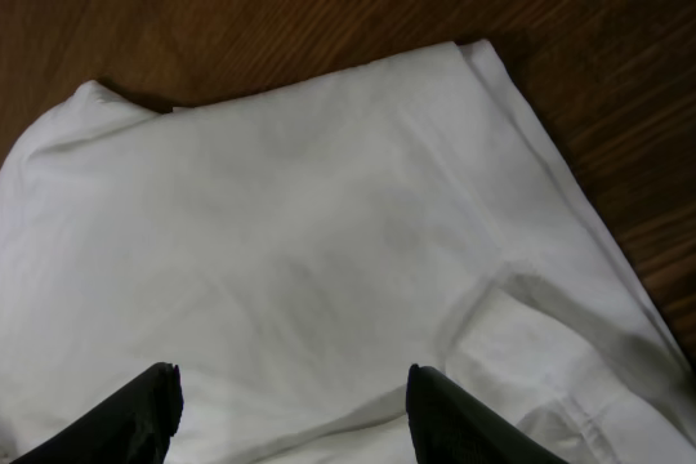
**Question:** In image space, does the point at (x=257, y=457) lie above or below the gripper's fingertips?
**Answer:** Below.

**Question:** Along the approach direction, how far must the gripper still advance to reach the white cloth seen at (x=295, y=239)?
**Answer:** 9 cm.

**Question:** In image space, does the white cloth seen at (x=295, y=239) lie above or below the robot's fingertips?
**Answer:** Above.

